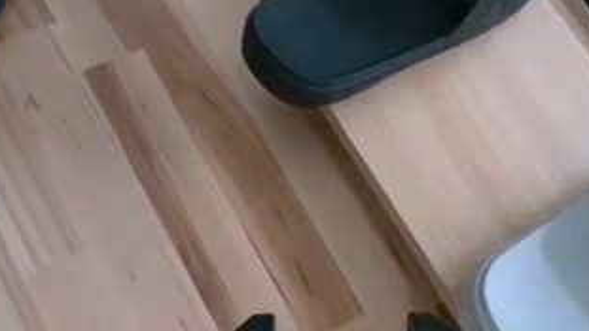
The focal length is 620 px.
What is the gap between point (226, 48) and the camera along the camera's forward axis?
44.9cm

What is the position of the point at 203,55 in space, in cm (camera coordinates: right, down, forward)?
(-6.4, -7.6, 44.2)

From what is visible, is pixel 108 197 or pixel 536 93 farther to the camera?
pixel 536 93

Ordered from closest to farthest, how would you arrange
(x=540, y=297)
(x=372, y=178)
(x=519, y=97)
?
(x=540, y=297) < (x=372, y=178) < (x=519, y=97)

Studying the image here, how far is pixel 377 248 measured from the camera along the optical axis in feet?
1.34

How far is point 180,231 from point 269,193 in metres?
0.06

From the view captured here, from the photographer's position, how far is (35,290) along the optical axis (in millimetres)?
349

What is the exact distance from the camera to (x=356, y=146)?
15.20 inches

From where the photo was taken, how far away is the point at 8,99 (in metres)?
0.40

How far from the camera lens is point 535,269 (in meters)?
0.34

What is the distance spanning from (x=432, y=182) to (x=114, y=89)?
0.714ft

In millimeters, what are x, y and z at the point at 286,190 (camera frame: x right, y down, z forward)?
(-5, 17, 411)

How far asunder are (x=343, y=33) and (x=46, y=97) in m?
0.20

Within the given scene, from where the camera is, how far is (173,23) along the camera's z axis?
0.45 metres

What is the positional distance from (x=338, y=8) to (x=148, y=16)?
14.1 cm

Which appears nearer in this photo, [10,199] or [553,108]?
[10,199]

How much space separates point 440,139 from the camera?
40.3 centimetres

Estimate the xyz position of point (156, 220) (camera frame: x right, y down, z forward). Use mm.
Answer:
(-87, 35, 384)

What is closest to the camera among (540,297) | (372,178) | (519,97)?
(540,297)

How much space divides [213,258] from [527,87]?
24.6cm

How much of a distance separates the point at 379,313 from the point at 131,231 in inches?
6.51

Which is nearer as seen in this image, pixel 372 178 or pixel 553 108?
pixel 372 178

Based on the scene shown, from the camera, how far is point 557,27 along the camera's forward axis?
1.535 ft
